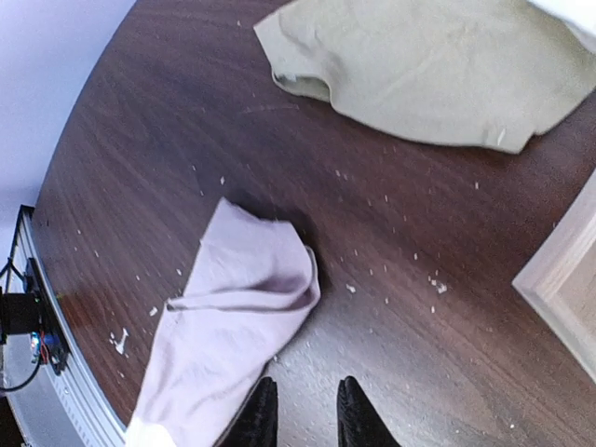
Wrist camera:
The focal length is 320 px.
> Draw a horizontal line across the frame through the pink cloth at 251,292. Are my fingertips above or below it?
below
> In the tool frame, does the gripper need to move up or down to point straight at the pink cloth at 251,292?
down
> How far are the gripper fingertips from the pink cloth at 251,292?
97 millimetres
